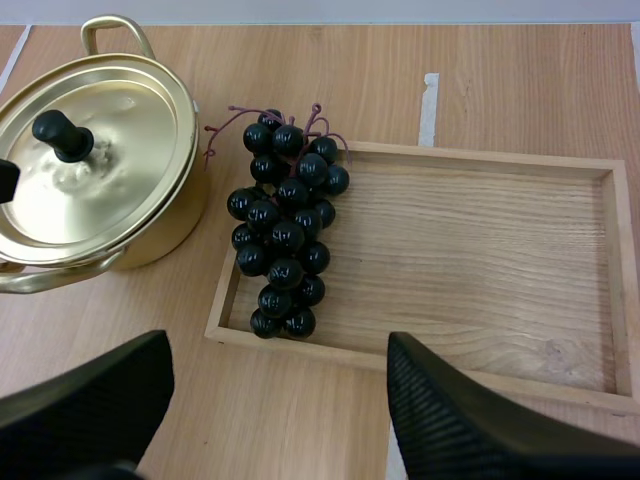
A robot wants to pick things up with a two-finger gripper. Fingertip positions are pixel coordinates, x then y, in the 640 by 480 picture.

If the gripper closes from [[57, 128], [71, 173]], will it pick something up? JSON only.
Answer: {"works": true}

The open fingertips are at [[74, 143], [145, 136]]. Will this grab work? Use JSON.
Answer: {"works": false, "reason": "finger_hits_object"}

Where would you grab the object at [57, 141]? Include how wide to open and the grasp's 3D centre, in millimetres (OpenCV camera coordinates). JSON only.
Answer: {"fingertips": [[37, 153], [108, 141]], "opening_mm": 52, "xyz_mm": [-168, -64, 259]}

